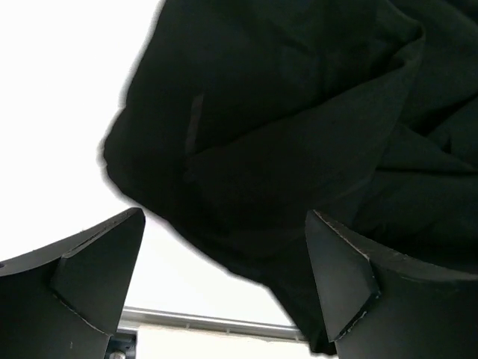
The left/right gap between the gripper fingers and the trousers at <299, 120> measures five centimetres right.
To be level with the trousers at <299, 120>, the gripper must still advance seven centimetres.
